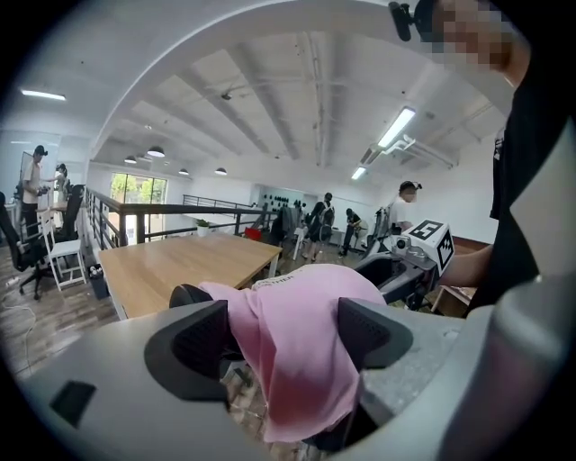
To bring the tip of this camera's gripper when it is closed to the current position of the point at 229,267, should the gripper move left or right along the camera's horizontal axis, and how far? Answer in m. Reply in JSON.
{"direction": "left", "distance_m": 0.345}

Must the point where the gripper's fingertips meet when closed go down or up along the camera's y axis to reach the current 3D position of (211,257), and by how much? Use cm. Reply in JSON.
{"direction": "down", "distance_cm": 11.2}

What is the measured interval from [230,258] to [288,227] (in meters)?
1.08

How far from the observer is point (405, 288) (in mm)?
159

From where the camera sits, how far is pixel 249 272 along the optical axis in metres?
0.76

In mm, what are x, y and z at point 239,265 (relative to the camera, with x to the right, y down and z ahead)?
(-297, 209, 822)

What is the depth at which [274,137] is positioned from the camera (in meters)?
4.40

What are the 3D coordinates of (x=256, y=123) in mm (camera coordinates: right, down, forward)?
(-976, -3516, 3696)

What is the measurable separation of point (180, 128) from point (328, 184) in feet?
20.52

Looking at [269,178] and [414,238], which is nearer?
[414,238]

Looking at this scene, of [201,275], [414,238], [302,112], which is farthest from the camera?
[302,112]

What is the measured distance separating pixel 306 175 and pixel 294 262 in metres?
4.16

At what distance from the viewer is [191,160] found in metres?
5.83

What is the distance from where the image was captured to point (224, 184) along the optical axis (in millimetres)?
5954

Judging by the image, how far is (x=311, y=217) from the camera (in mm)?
3295

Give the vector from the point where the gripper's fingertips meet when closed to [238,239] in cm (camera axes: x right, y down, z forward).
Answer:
(-50.2, 2.7, 122.0)

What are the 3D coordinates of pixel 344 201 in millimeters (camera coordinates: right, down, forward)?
(2460, -1327, 5551)

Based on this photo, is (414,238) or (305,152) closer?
(414,238)

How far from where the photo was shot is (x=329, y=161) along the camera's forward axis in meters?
5.20

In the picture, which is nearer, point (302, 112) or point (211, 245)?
point (211, 245)

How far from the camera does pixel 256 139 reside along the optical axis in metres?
4.67

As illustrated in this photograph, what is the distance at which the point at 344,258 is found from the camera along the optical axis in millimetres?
4045

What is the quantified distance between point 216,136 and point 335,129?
4332mm

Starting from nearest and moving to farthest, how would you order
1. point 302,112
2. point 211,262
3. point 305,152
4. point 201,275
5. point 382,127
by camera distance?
point 201,275
point 211,262
point 382,127
point 302,112
point 305,152

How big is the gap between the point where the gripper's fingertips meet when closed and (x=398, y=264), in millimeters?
219

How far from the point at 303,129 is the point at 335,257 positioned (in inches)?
159.96

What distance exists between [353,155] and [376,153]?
185.7cm
